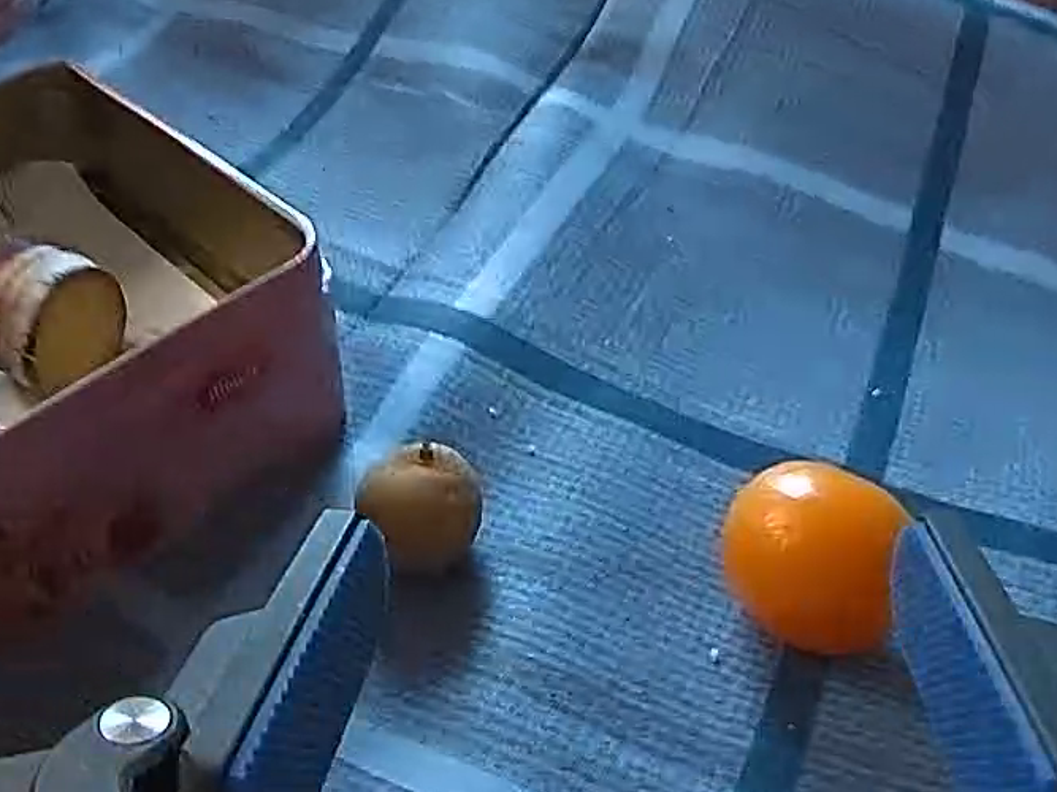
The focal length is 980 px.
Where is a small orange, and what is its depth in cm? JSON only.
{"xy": [812, 529], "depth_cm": 17.0}
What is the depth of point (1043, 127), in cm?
30.4
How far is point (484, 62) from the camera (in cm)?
32.5
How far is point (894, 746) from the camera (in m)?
0.162
